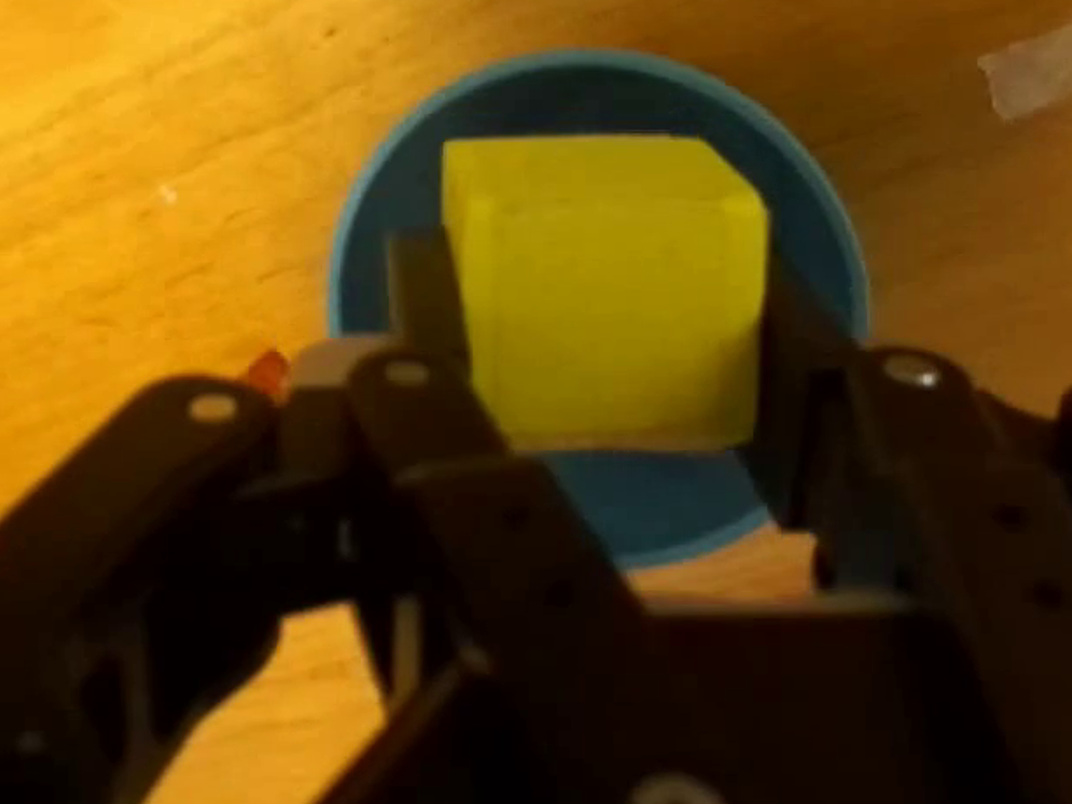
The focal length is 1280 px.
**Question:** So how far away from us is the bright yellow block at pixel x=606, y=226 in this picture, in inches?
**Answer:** about 5.7 in

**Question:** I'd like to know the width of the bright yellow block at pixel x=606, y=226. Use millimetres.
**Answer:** about 34 mm

